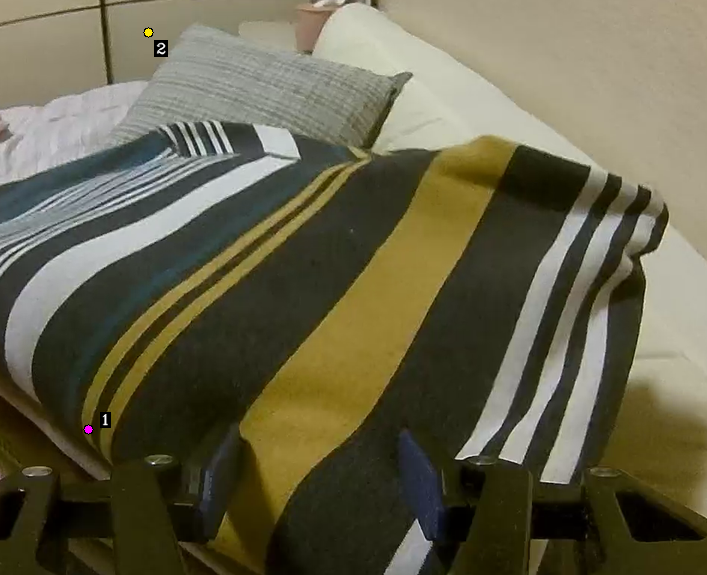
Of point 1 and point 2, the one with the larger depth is point 2.
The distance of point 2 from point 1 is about 1994 mm.
